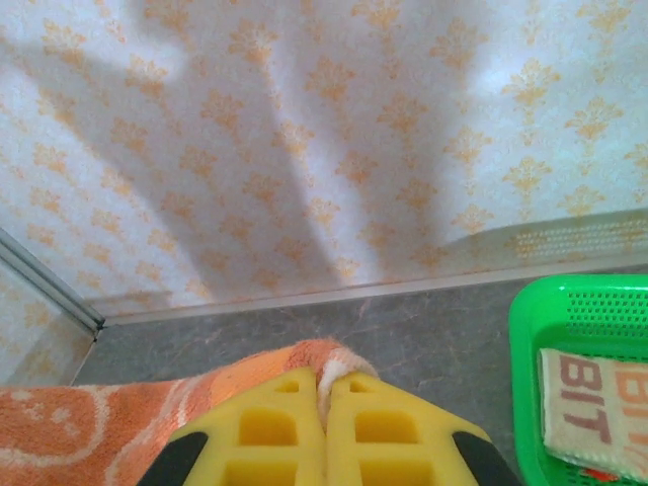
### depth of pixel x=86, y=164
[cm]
57.3 centimetres

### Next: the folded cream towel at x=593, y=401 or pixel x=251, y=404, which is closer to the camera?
pixel x=251, y=404

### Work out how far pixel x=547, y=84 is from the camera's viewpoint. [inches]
17.1 inches

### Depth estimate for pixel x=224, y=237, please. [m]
0.651 metres

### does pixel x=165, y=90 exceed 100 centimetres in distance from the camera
no

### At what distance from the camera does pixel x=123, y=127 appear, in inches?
20.7 inches

